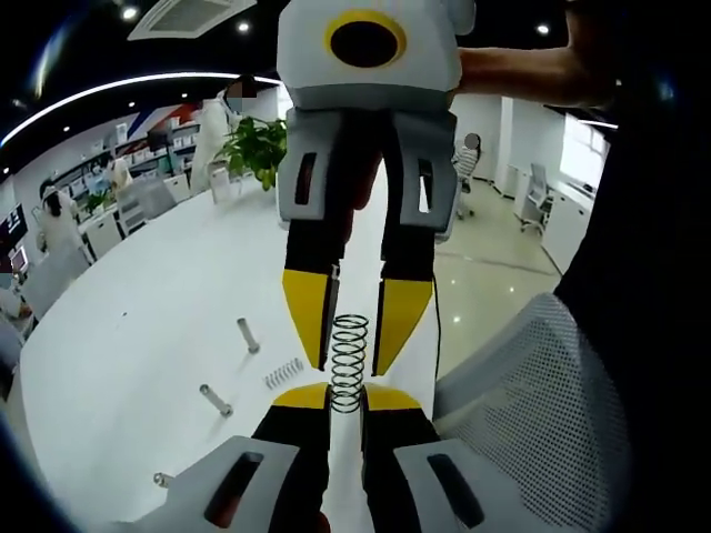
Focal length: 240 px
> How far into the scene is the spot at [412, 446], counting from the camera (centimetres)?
5 cm
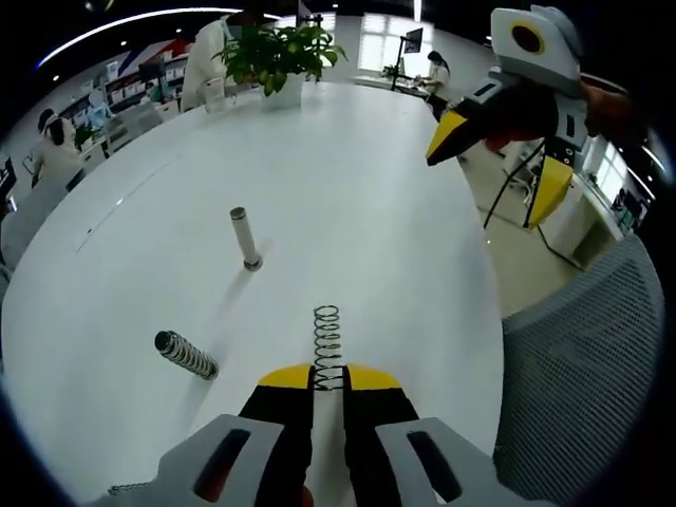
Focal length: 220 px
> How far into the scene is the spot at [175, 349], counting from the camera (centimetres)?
9 cm
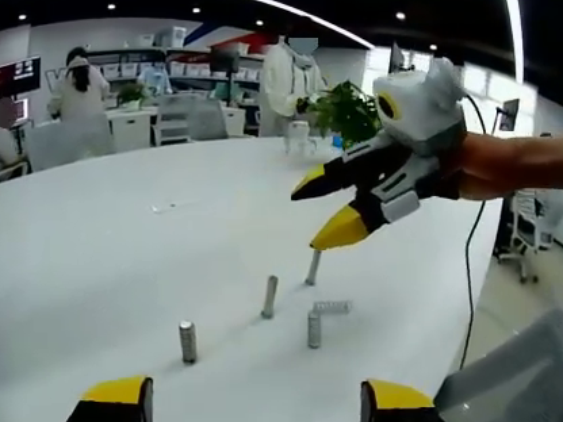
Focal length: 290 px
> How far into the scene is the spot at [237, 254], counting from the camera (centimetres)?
45 cm
